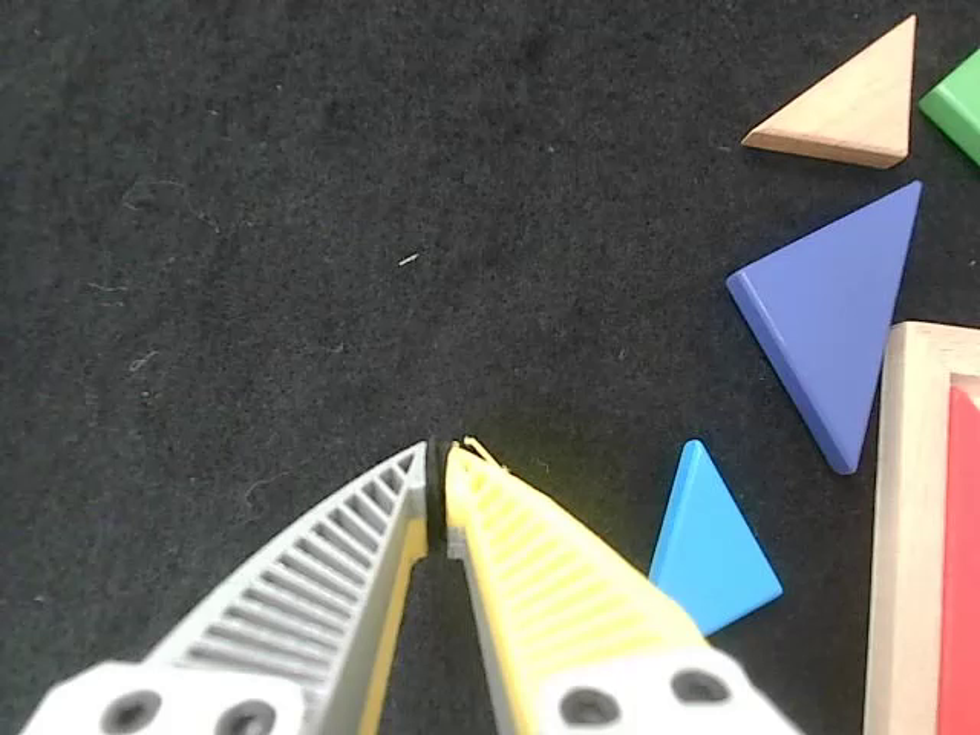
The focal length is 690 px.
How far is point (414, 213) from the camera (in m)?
0.158
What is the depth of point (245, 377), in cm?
15.2
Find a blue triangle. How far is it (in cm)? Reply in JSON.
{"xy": [708, 541], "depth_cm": 13.8}
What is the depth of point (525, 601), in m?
0.093
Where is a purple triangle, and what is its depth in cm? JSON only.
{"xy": [833, 313], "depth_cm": 14.7}
